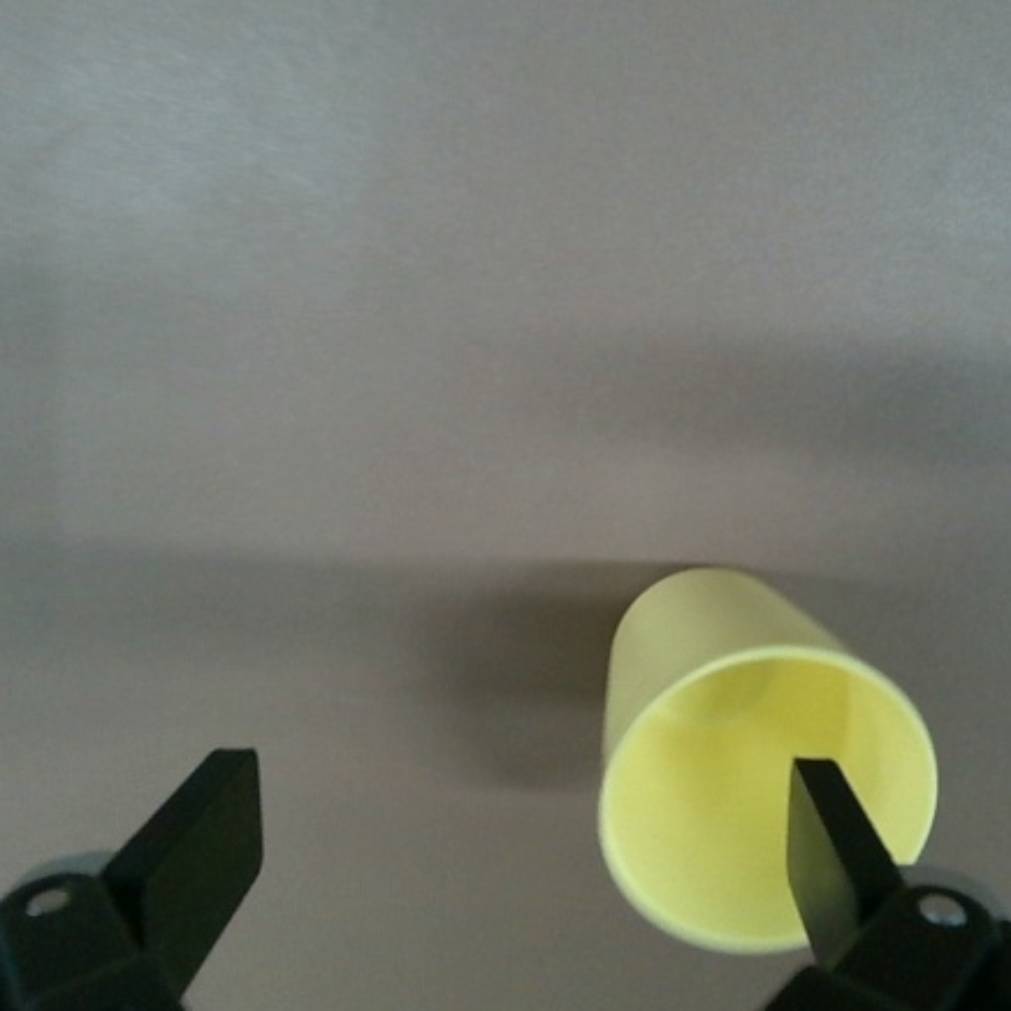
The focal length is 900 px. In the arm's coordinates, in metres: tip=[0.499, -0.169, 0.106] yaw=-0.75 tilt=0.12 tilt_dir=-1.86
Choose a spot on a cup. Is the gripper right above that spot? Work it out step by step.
Cup: at (710, 815)
Where the gripper would land: (528, 603)
Offset right in the image ≈ 0.047 m
Offset up in the image ≈ -0.048 m
Image right, in the arm's axes = (cos(yaw), sin(yaw)) = (cos(-0.75), sin(-0.75)) = (0.732, -0.682)
Image up, in the arm's axes = (-sin(yaw), cos(yaw)) = (0.682, 0.732)
Move = offset right · image right + offset up · image up = 0.047 · (0.732, -0.682) + (-0.048) · (0.682, 0.732) = (0.002, -0.067) m
New position = tip + move = (0.499, -0.169) + (0.002, -0.067) = (0.501, -0.236) m
Length of the move = √(0.002² + (-0.067)²) = 0.067 m
Lined up (within 0.02 m)? 0.067 ≥ 0.02, so no
